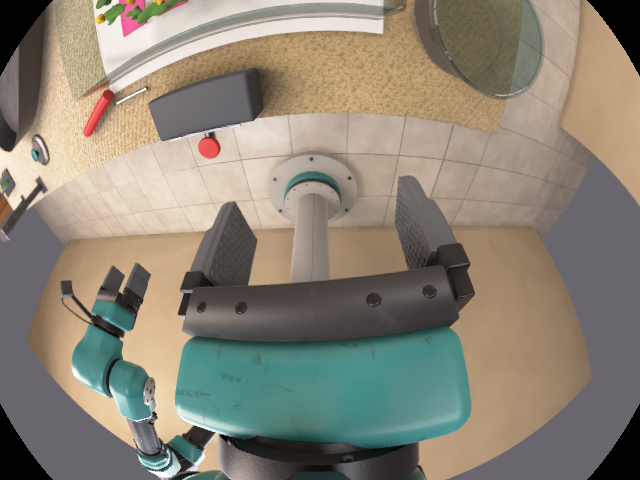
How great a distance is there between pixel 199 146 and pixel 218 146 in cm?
3.1

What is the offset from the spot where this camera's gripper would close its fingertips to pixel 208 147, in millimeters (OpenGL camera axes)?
(-159, 115, -132)

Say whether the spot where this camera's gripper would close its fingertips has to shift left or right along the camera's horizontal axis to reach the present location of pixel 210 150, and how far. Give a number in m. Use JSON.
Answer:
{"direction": "left", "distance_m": 0.157}

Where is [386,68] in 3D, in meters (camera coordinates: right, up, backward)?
(0.093, 0.241, -0.227)

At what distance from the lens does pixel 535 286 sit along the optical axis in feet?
3.583

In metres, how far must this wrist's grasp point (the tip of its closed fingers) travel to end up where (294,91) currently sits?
0.237

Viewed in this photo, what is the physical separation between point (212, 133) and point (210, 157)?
3.6cm

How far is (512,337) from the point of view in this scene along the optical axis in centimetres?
89.7

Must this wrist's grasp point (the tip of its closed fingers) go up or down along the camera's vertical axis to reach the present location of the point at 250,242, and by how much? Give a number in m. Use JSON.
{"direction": "down", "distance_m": 0.019}

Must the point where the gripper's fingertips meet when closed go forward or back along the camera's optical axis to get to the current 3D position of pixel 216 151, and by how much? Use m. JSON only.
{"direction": "forward", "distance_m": 0.139}

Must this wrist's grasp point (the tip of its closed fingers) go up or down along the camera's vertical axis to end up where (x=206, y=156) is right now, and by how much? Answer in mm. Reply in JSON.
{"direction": "up", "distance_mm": 106}

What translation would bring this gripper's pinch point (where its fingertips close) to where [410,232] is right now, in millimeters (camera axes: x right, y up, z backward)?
(46, -14, 28)

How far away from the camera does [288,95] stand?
0.863 feet

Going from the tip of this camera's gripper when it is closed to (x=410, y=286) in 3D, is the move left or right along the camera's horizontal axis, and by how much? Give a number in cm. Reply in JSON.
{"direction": "right", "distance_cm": 2.9}

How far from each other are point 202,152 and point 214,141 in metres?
0.028

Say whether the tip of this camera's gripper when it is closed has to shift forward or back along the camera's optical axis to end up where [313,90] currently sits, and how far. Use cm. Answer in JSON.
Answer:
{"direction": "forward", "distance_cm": 12.8}

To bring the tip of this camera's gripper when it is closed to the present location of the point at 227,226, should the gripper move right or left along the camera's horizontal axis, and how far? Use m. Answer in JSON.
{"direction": "left", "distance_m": 0.050}

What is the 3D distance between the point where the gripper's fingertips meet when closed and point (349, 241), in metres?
1.348

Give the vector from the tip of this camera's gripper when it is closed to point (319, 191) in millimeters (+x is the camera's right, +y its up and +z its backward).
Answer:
(-2, 243, -1015)

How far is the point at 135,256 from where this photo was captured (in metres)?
1.423
